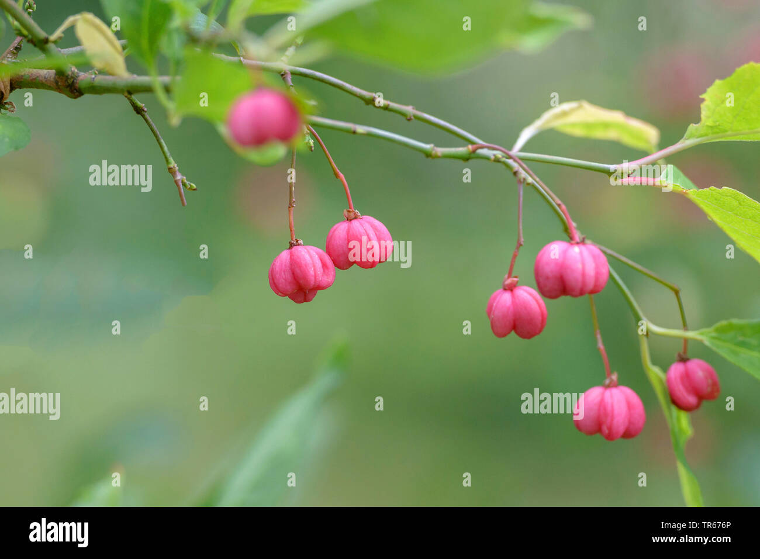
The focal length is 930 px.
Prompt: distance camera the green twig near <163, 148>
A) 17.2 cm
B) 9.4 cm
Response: A)

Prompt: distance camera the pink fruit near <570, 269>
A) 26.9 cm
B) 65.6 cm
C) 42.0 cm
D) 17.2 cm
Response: D)

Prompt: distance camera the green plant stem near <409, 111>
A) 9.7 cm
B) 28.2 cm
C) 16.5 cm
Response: C)

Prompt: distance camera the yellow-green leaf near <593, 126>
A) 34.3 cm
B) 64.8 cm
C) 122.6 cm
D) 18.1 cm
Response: D)

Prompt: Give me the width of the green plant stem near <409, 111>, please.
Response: 0.2 cm

